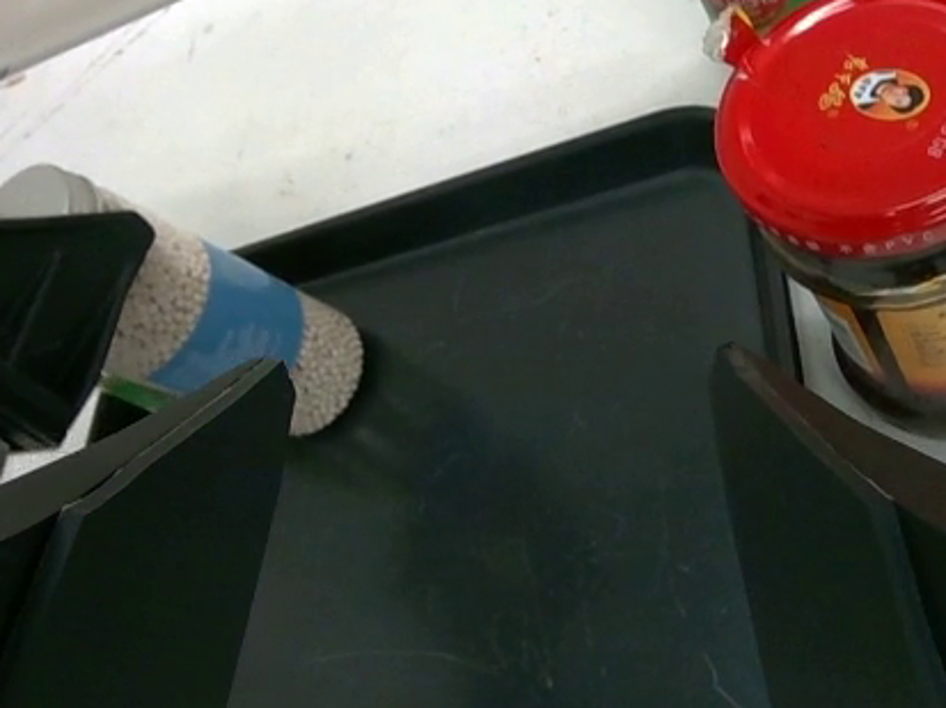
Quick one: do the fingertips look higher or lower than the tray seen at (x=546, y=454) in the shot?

higher

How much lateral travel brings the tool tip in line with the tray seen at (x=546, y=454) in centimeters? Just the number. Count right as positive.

1.2

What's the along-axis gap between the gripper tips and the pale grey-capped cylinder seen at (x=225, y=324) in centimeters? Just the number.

11.7

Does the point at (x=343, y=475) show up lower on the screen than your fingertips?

yes

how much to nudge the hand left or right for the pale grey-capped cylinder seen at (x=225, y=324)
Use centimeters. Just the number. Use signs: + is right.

-10.7

